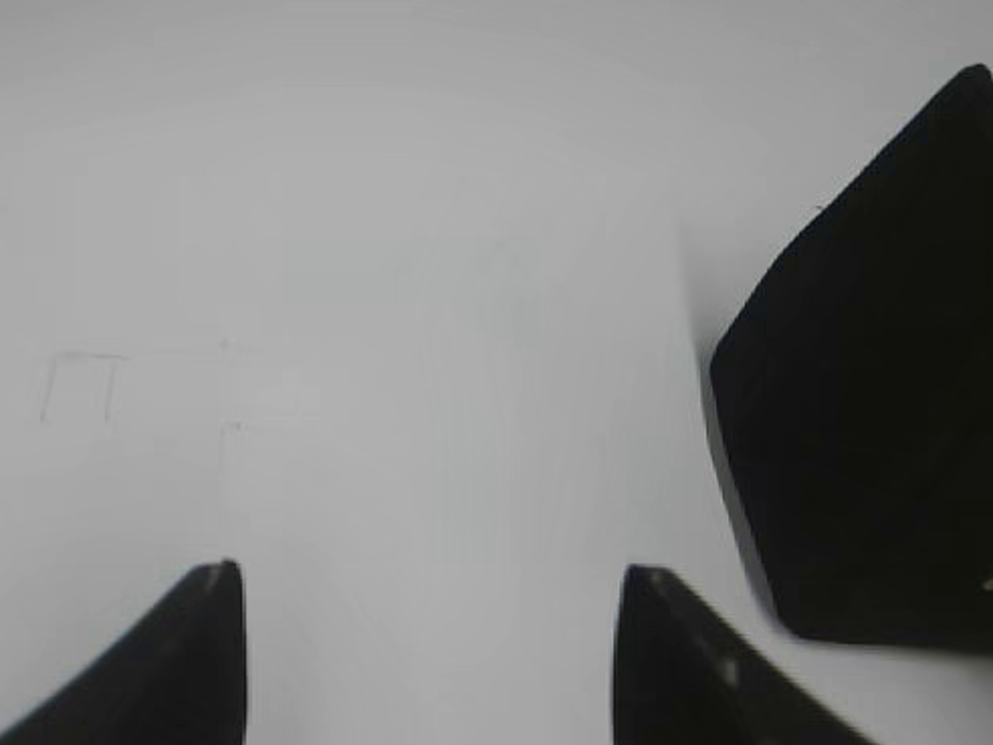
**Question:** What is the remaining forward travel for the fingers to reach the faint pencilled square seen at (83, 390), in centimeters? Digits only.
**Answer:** 21.0

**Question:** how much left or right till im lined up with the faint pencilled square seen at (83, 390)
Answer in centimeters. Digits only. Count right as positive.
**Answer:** -11.6

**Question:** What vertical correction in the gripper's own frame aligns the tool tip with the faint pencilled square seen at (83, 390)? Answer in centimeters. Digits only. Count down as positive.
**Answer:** 5.0

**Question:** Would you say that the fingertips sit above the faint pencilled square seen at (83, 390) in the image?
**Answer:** no

